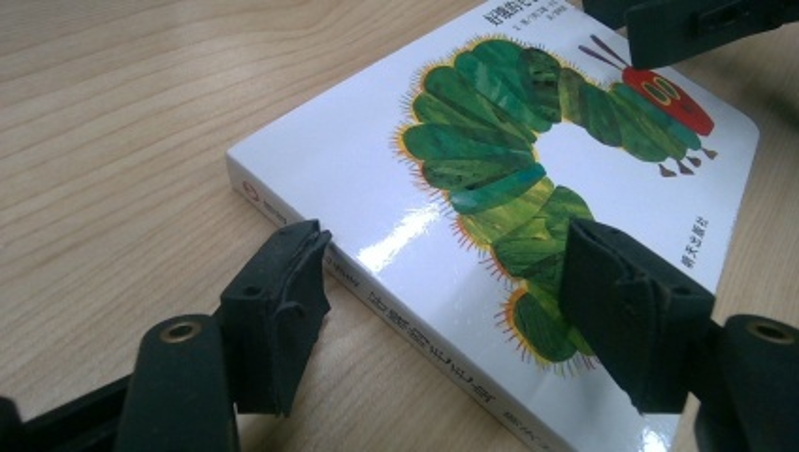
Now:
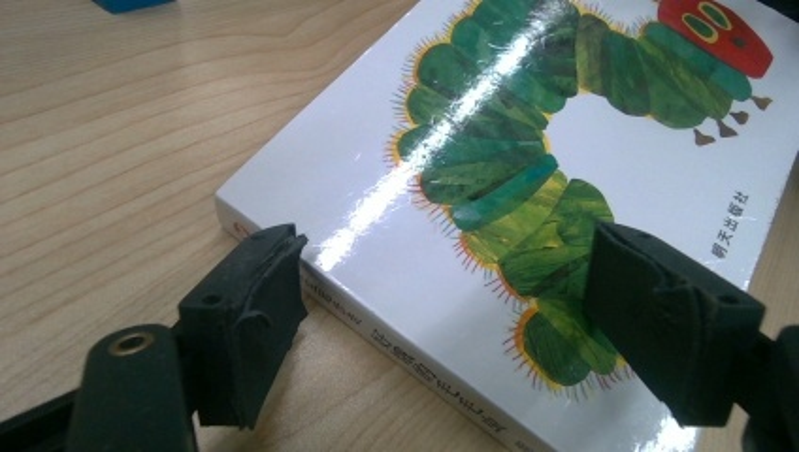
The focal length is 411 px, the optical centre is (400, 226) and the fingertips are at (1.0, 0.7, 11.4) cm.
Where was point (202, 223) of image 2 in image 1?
[197, 175]
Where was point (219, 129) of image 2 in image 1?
[213, 86]
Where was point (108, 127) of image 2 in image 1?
[104, 85]
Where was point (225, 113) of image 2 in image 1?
[219, 72]
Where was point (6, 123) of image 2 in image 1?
[6, 82]
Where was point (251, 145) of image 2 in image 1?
[245, 102]
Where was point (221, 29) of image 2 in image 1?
out of view
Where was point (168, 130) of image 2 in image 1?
[163, 88]
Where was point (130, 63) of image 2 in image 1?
[124, 22]
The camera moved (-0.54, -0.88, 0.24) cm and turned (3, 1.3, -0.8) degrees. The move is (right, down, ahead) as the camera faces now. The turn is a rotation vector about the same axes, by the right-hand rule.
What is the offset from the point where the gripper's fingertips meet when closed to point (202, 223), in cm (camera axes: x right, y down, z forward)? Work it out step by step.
Same point in image 1: (197, 175)
Lens distortion: small
Corrected for the turn = (197, 175) rotated by (-3, -1.3, 0.8) degrees = (187, 193)
Parallax in y = 193 - 223 = -30 px
Pixels from centre = 193 - 226 = -33 px
Depth = (focal length * move down - pixels from centre * move ahead) / parallax = (411 * (-0.88) - (-33) * 0.24) / (-30) = (-361.68 - (-7.92)) / (-30) = -353.76 / (-30) = 11.8 cm
Right of the camera = (x - centre x) * depth / focal length = (202 - 400) * 11.8 / 411 = -5.7 cm
Down from the camera = (y - centre y) * depth / focal length = (223 - 226) * 11.8 / 411 = -0.1 cm
From the fingertips = (right, down, depth) - fingertips = (-5.7, -0.1, 11.8) - (1.0, 0.7, 11.4) = (-6.7, -0.8, 0.4) cm
Would closing now pinch that exact spot? no
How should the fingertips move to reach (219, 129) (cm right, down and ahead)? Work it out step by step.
Same point in image 1: (213, 86)
Lens distortion: small
Corrected for the turn = (213, 86) rotated by (-3, -1.3, 0.8) degrees = (207, 106)
Parallax in y = 106 - 129 = -23 px
Pixels from centre = 106 - 226 = -120 px
Depth = (focal length * move down - pixels from centre * move ahead) / parallax = (411 * (-0.88) - (-120) * 0.24) / (-23) = (-361.68 - (-28.8)) / (-23) = -332.88 / (-23) = 14.5 cm
Right of the camera = (x - centre x) * depth / focal length = (219 - 400) * 14.5 / 411 = -6.4 cm
Down from the camera = (y - centre y) * depth / focal length = (129 - 226) * 14.5 / 411 = -3.4 cm
From the fingertips = (right, down, depth) - fingertips = (-6.4, -3.4, 14.5) - (1.0, 0.7, 11.4) = (-7.4, -4.1, 3.1) cm
Would closing now pinch that exact spot? no
